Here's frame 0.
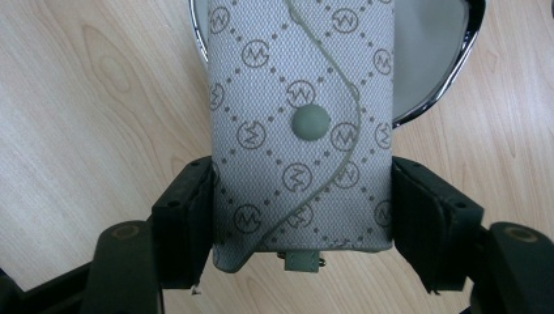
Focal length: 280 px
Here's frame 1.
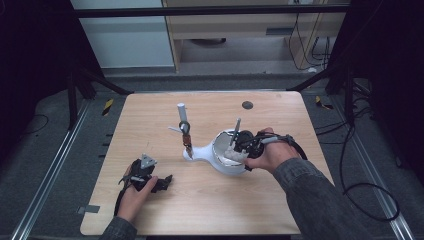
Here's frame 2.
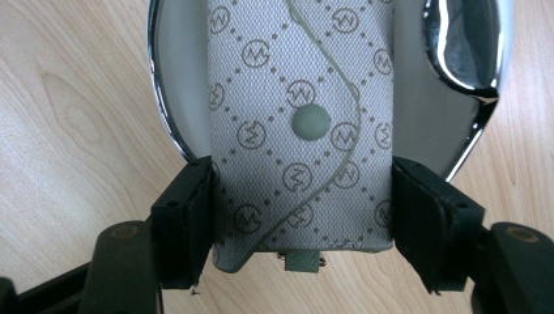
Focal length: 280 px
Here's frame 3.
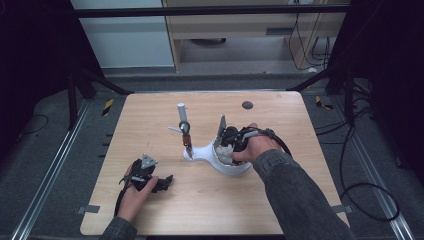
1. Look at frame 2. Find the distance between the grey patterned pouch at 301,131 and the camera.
7.3cm.
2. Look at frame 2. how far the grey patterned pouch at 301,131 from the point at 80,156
15.6cm.
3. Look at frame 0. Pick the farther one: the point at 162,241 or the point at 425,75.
The point at 425,75.
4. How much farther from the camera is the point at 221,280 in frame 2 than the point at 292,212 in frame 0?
14.0cm.
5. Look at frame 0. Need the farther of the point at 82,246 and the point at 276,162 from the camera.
The point at 82,246.
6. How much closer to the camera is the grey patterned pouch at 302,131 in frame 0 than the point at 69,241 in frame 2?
10.7cm.
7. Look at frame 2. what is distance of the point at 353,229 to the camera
7.6cm.
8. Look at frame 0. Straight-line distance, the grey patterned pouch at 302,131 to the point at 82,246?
20.2cm.
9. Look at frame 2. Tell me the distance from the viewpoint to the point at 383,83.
7.6cm.
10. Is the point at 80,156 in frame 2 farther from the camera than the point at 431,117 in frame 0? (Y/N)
N.
